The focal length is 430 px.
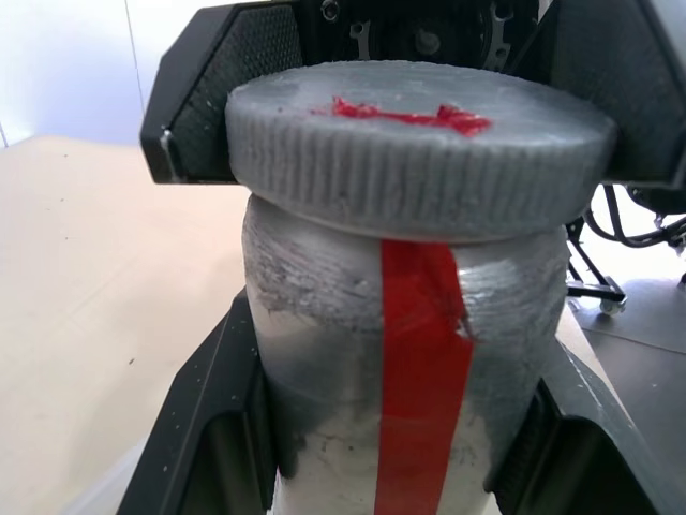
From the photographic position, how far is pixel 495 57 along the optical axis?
111 mm

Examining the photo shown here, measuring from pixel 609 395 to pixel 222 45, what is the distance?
2.99 inches

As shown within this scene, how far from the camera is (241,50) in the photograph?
6.5 cm

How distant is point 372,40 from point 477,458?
0.10m

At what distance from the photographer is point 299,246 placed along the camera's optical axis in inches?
2.17

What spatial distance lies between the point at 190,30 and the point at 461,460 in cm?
7.4

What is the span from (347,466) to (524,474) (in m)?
0.03

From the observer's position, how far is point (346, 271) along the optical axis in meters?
0.05

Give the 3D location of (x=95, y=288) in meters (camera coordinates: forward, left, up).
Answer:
(0.363, 0.212, -0.025)

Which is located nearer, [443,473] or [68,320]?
[443,473]

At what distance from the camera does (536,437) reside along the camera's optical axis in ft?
0.20

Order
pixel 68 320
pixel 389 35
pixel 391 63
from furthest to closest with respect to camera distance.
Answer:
pixel 68 320, pixel 389 35, pixel 391 63

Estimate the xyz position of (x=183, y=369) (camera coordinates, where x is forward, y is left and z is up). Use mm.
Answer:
(65, 24, -17)

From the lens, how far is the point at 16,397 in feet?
0.85

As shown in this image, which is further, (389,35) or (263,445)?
(389,35)

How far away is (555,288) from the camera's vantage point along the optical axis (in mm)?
59

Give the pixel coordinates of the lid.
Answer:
[419,145]

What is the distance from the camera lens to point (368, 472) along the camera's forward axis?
61 millimetres
